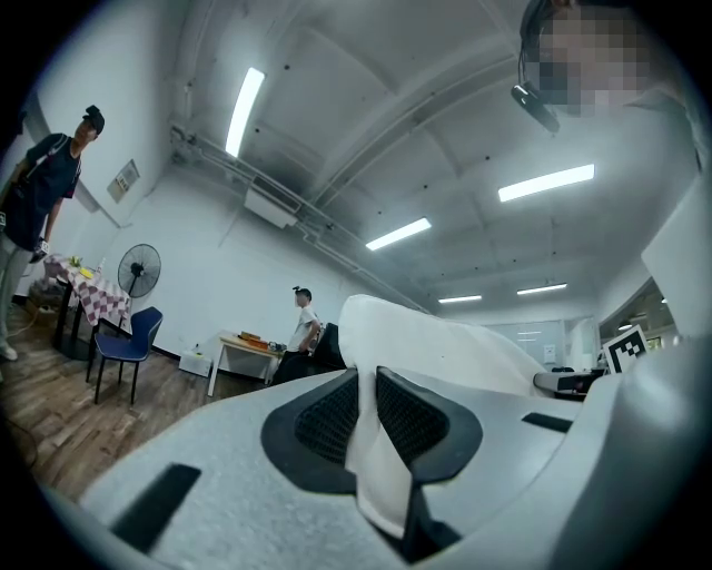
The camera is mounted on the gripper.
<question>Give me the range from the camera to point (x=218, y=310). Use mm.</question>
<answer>Close to 2288 millimeters.</answer>
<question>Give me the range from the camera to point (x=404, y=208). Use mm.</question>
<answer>Close to 3005 millimeters.</answer>
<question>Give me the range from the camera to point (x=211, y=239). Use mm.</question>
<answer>Close to 2296 millimeters.</answer>
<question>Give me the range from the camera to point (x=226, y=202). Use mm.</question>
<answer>Close to 2463 millimeters.</answer>
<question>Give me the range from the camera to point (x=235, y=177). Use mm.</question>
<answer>Close to 2419 millimeters.</answer>
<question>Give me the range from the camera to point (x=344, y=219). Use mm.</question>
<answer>Close to 3611 millimeters.</answer>
